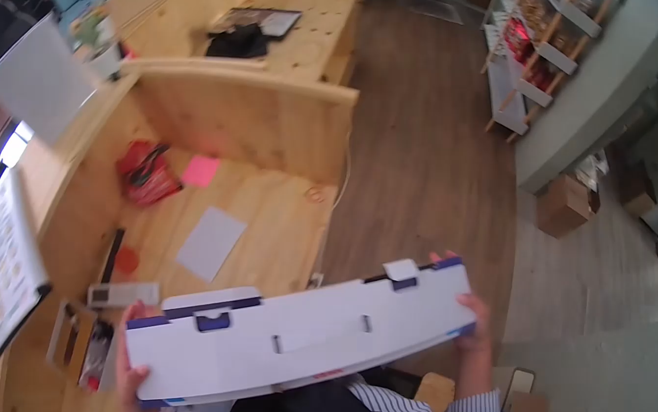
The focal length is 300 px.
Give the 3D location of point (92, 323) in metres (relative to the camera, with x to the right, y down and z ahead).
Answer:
(-0.455, 0.213, 0.416)

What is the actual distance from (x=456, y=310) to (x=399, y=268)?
10.0cm

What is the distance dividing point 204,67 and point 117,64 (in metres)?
0.205

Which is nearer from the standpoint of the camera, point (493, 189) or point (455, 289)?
point (455, 289)

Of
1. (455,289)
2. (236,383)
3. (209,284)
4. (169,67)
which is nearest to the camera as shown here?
(236,383)

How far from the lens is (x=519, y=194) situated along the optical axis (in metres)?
1.720

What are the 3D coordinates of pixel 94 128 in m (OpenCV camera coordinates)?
(-0.411, -0.160, 0.411)

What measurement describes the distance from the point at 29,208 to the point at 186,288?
14.34 inches

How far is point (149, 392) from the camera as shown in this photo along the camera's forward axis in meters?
0.232

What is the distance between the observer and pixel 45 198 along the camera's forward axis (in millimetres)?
329

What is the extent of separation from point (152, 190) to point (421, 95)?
193.9cm

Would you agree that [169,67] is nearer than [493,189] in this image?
Yes

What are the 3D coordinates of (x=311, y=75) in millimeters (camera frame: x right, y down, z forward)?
(-47, -432, 929)

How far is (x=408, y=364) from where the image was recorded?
1.162 metres

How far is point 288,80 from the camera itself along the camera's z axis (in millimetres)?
462

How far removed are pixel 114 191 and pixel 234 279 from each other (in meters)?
0.357

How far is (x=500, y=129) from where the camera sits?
6.103ft

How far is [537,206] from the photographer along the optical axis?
160.7 centimetres

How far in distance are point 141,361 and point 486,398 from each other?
0.460m

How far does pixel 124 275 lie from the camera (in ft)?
1.829

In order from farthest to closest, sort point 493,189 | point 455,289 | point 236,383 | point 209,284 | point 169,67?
point 493,189
point 209,284
point 169,67
point 455,289
point 236,383

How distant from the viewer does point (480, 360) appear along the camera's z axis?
0.351m

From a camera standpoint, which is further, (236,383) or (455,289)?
(455,289)
